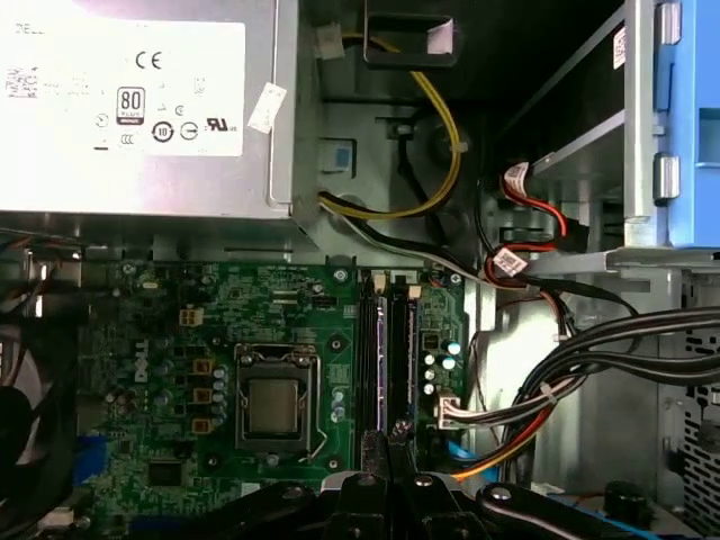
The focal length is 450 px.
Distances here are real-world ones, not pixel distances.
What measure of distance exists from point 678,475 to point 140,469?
35.7 centimetres

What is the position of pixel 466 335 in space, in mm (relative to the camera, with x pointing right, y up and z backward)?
(70, -39, -291)

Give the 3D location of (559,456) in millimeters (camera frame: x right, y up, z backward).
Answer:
(138, -124, -304)

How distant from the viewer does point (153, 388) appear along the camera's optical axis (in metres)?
0.277

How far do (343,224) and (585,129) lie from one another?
6.11 inches

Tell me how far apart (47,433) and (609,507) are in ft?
1.035

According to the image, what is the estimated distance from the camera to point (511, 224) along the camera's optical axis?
0.951ft

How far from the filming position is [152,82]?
139 millimetres

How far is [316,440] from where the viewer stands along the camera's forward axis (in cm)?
27.8

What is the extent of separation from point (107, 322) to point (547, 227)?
28.7cm

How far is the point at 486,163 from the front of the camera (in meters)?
0.292

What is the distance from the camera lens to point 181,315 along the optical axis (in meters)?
0.273

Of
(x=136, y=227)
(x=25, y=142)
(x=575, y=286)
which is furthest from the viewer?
(x=575, y=286)

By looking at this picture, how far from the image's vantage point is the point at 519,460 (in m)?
0.232

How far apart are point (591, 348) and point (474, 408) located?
0.093 metres

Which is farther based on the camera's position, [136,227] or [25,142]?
[136,227]

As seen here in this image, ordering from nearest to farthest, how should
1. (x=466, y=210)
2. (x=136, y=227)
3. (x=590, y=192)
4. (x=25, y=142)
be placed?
(x=25, y=142) < (x=136, y=227) < (x=590, y=192) < (x=466, y=210)

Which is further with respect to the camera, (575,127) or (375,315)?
(375,315)

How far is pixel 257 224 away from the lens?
15.5cm

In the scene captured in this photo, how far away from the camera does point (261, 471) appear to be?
0.911ft

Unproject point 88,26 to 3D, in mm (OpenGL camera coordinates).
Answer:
(-85, 79, -138)

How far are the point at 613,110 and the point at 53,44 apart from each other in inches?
7.41

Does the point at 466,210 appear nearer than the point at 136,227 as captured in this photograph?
No
